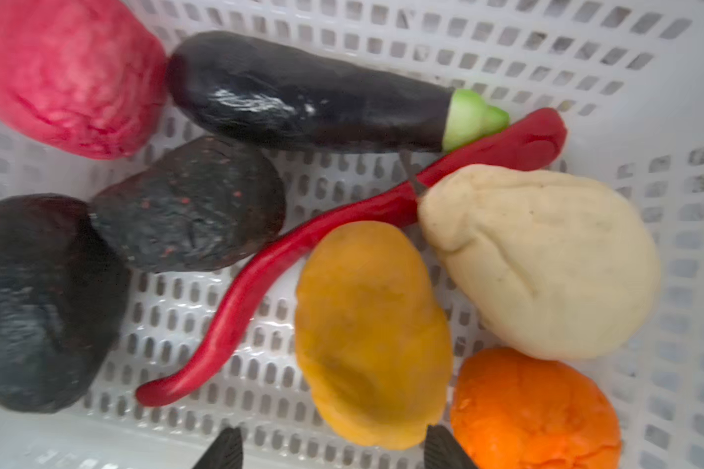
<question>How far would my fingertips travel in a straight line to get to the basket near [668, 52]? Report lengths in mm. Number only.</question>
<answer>178</answer>
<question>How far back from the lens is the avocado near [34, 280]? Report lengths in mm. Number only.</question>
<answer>128</answer>
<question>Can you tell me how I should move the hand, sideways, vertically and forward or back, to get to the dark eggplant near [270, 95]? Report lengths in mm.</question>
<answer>25 to the left, then 79 up, then 92 forward</answer>
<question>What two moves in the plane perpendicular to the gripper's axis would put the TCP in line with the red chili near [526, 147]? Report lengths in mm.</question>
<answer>90 to the right, then 58 up</answer>
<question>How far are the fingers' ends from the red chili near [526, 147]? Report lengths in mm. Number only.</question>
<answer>144</answer>
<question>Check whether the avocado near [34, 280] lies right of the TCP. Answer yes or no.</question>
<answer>no</answer>
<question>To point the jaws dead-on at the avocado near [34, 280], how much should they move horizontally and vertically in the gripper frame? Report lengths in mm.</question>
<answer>113 to the left, then 21 up</answer>
